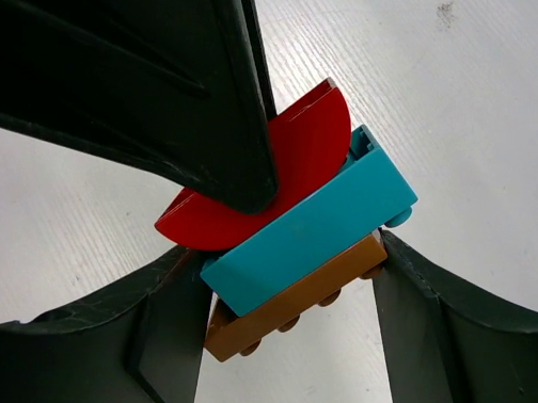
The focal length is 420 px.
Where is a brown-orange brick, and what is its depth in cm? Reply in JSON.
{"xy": [296, 303], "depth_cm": 12.5}
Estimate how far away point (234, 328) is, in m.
0.13
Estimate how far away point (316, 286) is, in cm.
12.4
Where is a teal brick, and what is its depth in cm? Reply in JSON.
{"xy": [312, 219], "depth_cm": 11.7}
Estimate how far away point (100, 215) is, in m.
0.29
